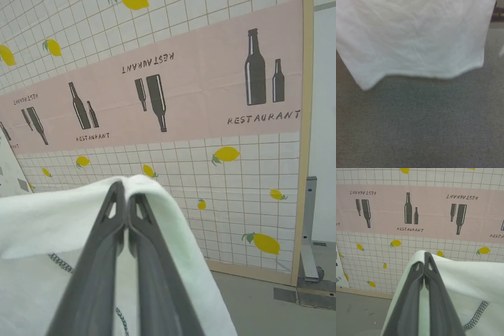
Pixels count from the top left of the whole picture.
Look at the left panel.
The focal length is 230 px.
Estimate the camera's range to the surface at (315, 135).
~86.3 cm.
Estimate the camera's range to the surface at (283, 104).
~66.9 cm.
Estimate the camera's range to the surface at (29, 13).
~73.1 cm.
